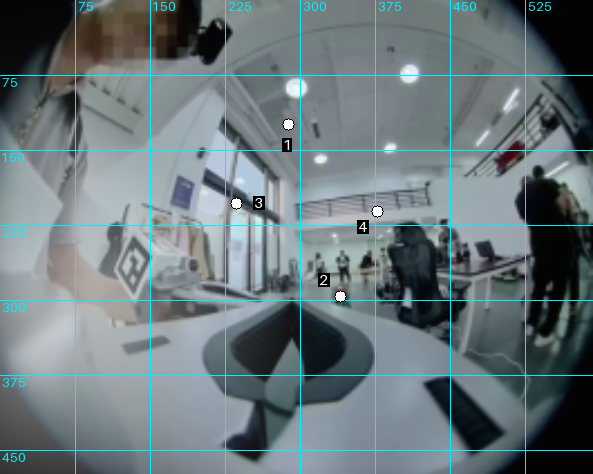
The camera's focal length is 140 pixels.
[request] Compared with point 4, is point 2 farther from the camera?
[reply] no
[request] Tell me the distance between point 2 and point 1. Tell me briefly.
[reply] Roughly 5.28 metres in a straight line.
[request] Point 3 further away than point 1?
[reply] no
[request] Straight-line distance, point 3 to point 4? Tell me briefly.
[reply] 5.49 metres
